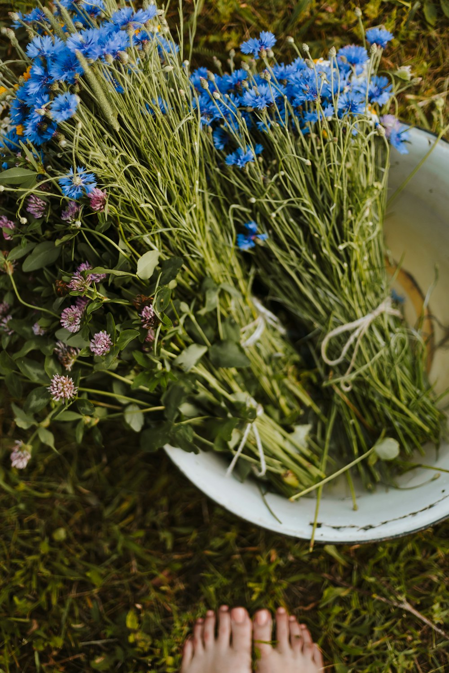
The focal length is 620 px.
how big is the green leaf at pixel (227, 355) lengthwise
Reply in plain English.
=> Roughly 0.042 meters at its longest.
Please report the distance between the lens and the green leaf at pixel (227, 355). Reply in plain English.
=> About 0.624 meters.
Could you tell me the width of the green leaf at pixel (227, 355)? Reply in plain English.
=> roughly 0.026 meters
